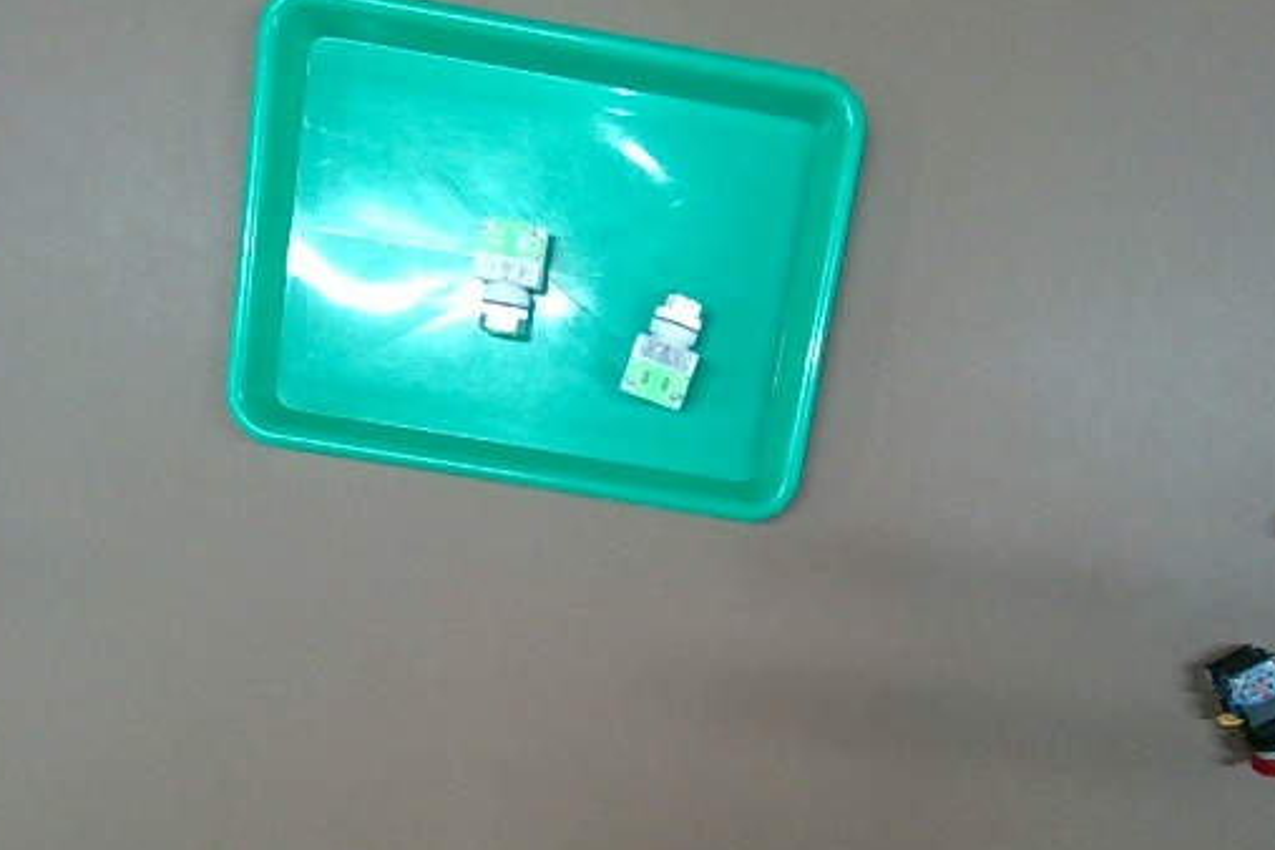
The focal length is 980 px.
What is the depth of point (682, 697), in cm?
62.4
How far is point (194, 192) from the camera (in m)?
0.561
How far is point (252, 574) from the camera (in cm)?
60.3
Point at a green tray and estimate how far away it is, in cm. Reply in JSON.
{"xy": [680, 169], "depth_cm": 56.4}
